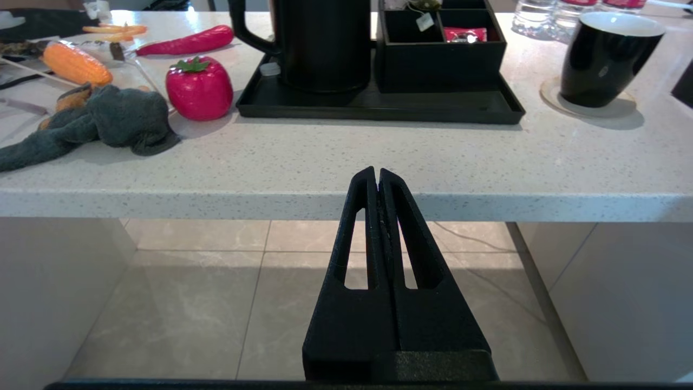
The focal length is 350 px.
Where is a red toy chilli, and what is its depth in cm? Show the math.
Pixel: (198, 82)
Edge pixels: (191, 58), (207, 119)
Apparent span = sqrt((207 - 191)^2 + (119 - 58)^2) = 63 px
True span: about 7.1 cm
Depth = focal length * true span / apparent span = 350 * 7.1 / 63 = 39.4 cm
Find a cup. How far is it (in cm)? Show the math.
Pixel: (617, 37)
Edge pixels: (569, 45), (638, 71)
Apparent span = sqrt((638 - 569)^2 + (71 - 45)^2) = 74 px
True span: about 8.6 cm
Depth = focal length * true span / apparent span = 350 * 8.6 / 74 = 40.7 cm
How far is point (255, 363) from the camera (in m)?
1.07
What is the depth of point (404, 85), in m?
0.50
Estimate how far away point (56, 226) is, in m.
1.04
